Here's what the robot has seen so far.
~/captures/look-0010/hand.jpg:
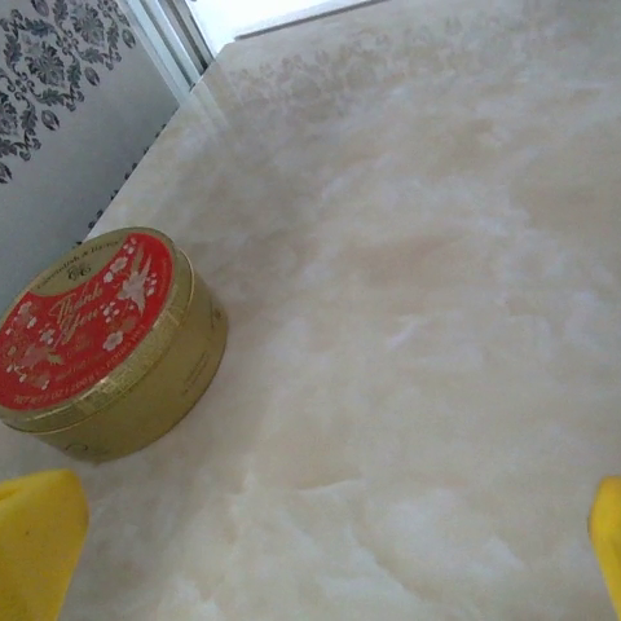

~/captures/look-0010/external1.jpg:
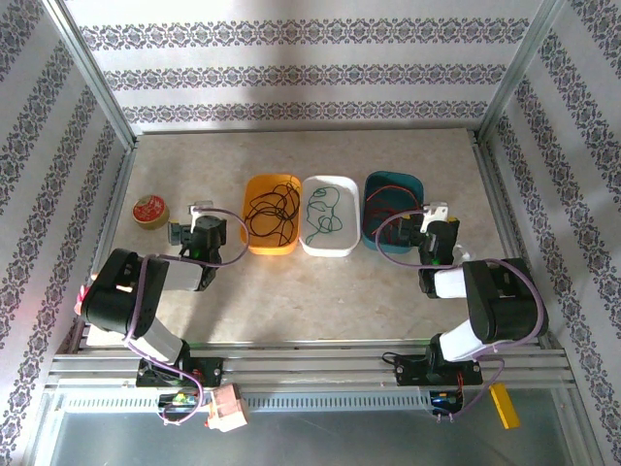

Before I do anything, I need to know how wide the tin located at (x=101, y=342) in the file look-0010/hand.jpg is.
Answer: Approximately 0.09 metres.
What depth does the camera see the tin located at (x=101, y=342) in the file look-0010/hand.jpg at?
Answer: Approximately 0.19 metres.
